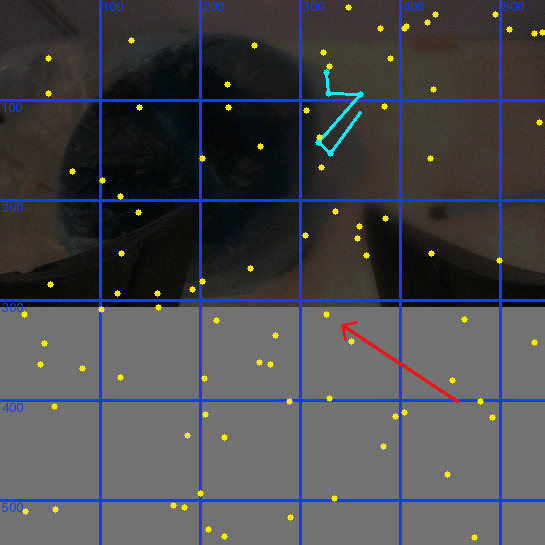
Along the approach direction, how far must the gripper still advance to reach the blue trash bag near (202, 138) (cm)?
Approximately 20.3 centimetres.
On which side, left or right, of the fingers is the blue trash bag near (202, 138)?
The blue trash bag near (202, 138)? left.
